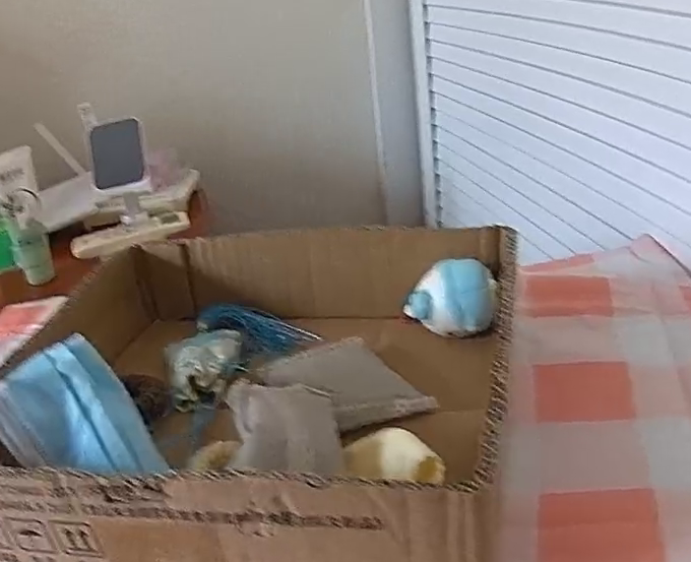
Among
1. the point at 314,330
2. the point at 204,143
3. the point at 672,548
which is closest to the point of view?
the point at 672,548

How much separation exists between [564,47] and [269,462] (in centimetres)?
52.2

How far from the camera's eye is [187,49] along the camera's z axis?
1.033 m

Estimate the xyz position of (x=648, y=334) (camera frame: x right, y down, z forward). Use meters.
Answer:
(0.188, 0.029, 0.444)

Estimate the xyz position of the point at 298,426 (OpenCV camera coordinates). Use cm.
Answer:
(-2.1, 6.3, 32.4)

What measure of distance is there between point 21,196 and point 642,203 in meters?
0.627

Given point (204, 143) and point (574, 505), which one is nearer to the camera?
point (574, 505)

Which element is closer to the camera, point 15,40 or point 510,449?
point 510,449

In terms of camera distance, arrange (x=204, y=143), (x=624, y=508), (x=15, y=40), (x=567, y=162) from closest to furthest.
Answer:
(x=624, y=508) < (x=567, y=162) < (x=15, y=40) < (x=204, y=143)

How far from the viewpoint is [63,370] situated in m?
0.316

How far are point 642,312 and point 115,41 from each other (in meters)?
0.824

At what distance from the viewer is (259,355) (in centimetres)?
46.2

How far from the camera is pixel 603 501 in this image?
0.319 m

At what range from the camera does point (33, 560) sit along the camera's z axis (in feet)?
0.965

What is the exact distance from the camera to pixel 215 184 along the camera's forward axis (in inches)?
44.09

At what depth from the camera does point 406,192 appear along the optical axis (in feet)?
3.844

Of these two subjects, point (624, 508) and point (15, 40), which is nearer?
point (624, 508)

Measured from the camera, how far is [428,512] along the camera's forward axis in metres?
0.239

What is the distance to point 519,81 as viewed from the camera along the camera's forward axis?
775 millimetres

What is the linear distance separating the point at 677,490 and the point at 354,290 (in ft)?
0.794

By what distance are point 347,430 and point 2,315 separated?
0.390 metres

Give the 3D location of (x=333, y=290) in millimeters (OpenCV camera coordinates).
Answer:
(-8, 6, 489)

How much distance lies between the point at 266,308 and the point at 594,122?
1.136ft
